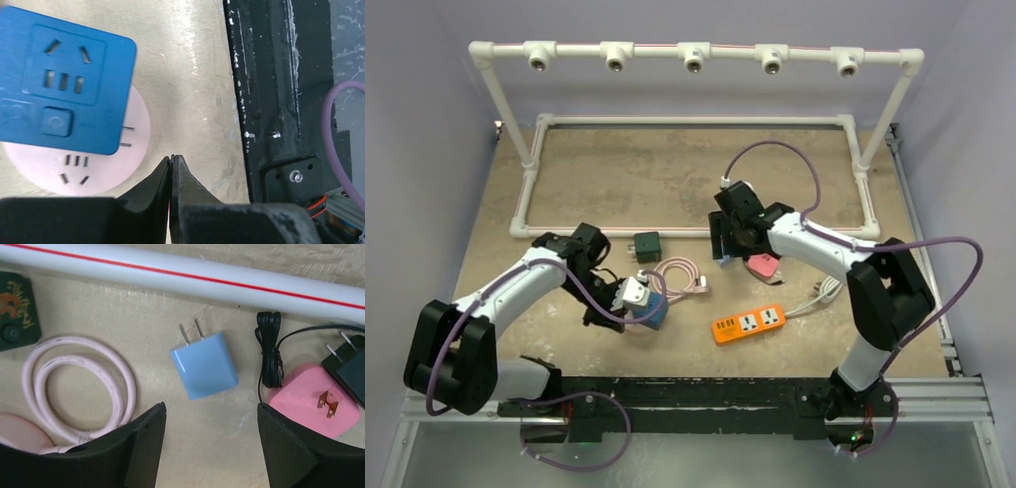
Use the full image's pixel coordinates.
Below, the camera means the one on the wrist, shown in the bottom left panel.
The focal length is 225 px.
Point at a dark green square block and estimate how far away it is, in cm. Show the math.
Pixel: (12, 312)
Endpoints: (16, 273), (16, 347)
Size in the image = 347 - 273 = 74 px
True size ~ 5.7 cm
Depth = focal length * true size / size in the image = 225 * 5.7 / 74 = 17.3 cm
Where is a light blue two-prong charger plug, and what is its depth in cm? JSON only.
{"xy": [203, 366], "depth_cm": 16.5}
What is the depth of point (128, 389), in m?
0.202
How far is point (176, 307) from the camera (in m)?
0.180
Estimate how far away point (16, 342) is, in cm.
17.3
